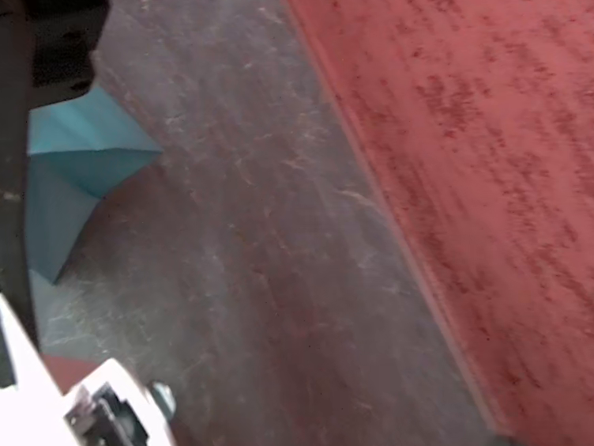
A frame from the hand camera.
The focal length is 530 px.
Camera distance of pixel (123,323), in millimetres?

397 mm

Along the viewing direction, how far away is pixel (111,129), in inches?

13.9 in

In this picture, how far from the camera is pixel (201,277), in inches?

17.6 in

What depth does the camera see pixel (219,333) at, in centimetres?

43.0 cm

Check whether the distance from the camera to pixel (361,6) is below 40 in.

yes

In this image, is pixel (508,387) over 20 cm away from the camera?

yes

